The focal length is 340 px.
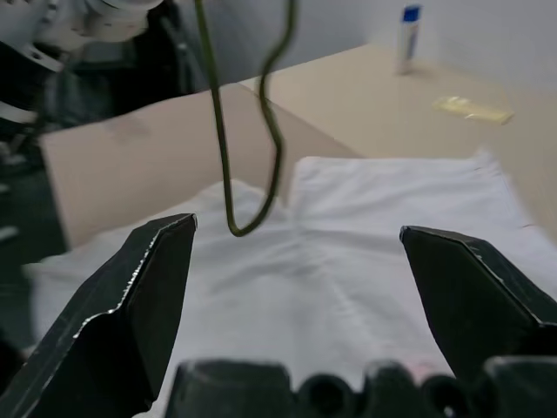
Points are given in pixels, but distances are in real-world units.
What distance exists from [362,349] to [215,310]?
0.412 feet

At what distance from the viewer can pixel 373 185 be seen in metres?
0.422

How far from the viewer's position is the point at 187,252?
3.67 inches

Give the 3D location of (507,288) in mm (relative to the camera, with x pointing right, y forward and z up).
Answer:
(43, 63, -15)

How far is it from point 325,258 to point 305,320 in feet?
0.236

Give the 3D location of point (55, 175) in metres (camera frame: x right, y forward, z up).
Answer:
(-0.311, 0.485, 0.043)

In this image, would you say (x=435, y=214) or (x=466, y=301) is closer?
(x=466, y=301)

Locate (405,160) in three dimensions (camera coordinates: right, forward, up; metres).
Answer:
(0.177, 0.464, 0.061)

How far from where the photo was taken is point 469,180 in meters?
0.419

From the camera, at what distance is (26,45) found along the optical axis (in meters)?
0.276

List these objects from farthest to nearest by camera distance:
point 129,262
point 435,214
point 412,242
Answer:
point 435,214 → point 412,242 → point 129,262

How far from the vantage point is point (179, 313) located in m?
0.085

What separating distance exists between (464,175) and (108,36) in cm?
41.9

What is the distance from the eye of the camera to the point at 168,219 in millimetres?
89

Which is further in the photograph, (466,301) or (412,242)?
(412,242)

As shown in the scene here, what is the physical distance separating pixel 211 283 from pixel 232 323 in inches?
1.92

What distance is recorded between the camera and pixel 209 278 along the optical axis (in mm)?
326

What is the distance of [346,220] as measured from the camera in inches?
14.80

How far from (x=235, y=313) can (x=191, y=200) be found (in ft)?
0.572

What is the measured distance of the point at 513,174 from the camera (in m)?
0.425

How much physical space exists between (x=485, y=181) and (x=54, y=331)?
0.467 metres

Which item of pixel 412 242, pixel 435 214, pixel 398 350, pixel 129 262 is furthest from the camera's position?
pixel 435 214

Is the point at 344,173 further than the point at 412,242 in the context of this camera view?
Yes
